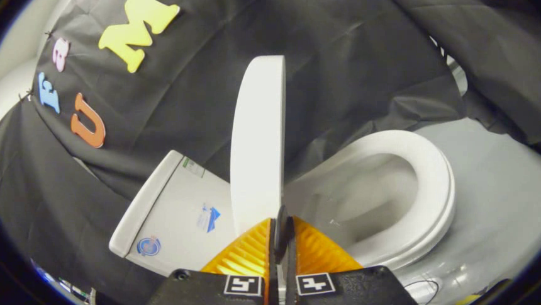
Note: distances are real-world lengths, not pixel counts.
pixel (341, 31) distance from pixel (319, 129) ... 55 cm
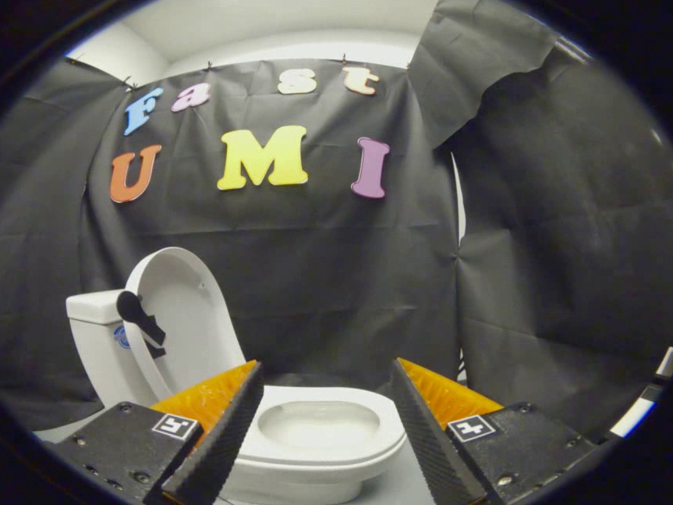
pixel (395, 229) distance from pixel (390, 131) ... 56 cm
